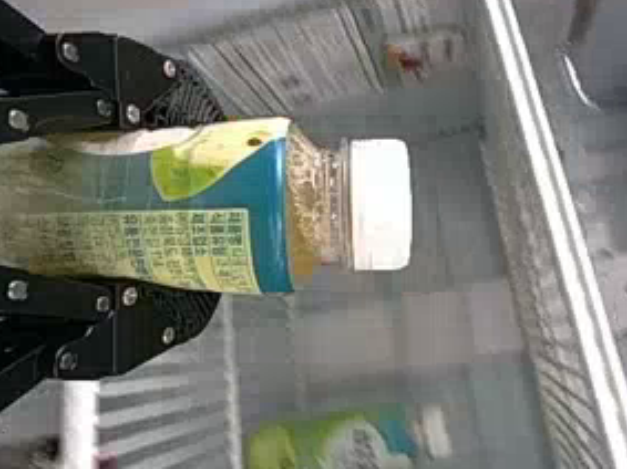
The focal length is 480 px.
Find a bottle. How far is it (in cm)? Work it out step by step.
Pixel: (216, 209)
Opposite edges: (196, 129), (196, 288)
Span in pixels = 288 - 129 = 159 px
True span ≈ 4.5 cm
Depth = focal length × true span / span in pixels = 480 × 4.5 / 159 = 13.6 cm
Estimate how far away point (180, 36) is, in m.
0.371
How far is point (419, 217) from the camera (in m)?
0.615
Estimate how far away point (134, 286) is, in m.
0.133
